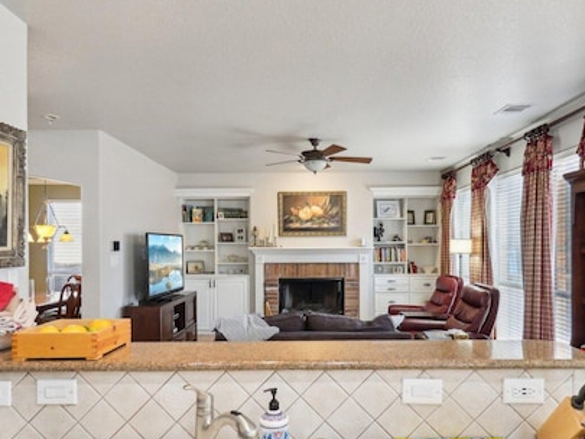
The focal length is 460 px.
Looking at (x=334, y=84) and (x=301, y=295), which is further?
(x=301, y=295)

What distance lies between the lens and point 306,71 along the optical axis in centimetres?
323

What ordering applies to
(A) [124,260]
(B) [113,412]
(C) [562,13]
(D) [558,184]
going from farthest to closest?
(A) [124,260], (D) [558,184], (C) [562,13], (B) [113,412]

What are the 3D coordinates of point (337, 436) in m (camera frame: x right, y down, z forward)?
(0.14, 0.66, 1.35)

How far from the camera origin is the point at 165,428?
4.43ft

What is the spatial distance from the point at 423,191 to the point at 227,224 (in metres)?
3.23

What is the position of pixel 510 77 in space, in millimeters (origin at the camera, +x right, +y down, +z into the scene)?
(1541, -995, 3325)

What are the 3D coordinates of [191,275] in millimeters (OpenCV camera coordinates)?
(-1620, 907, 7407)

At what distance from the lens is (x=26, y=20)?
8.25 ft

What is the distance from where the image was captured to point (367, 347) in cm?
160

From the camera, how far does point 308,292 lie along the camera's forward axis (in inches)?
285

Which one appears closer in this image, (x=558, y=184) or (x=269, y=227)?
(x=558, y=184)

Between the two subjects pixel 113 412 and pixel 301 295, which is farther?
pixel 301 295

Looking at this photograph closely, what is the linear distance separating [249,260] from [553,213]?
183 inches

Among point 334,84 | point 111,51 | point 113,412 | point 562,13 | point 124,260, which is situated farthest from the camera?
point 124,260

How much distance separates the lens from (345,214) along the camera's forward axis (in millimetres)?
7322

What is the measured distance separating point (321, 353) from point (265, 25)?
1.84m

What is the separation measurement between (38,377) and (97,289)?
3561mm

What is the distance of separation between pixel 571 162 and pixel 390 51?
220 centimetres

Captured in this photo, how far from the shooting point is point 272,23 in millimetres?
2548

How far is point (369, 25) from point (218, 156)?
12.7ft

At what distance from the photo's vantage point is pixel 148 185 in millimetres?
6232

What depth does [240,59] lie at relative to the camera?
3.03 m
